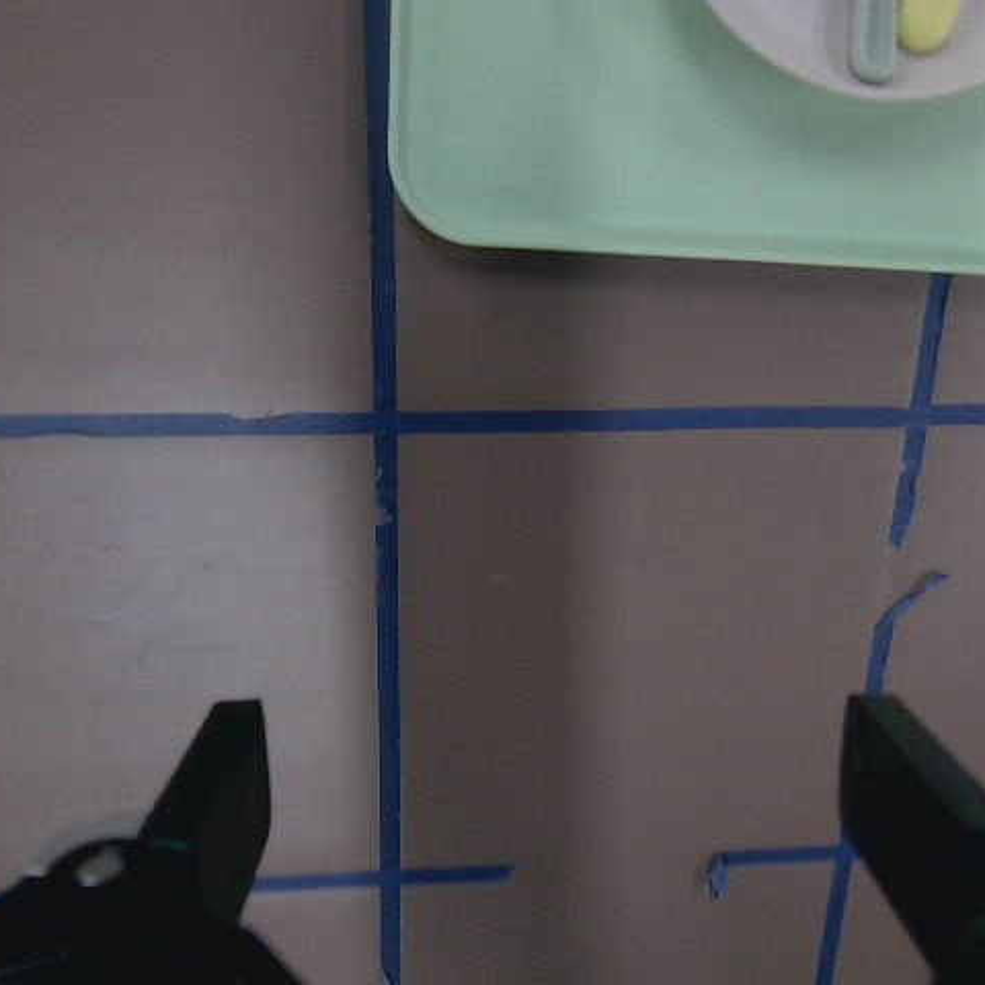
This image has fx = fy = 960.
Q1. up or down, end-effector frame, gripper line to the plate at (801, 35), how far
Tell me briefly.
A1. Roughly 0.16 meters up.

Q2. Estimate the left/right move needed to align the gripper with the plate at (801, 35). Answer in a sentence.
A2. I'd say 0.10 meters to the right.

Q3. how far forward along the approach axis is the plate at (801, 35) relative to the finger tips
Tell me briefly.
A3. Roughly 0.25 meters ahead of the tips.

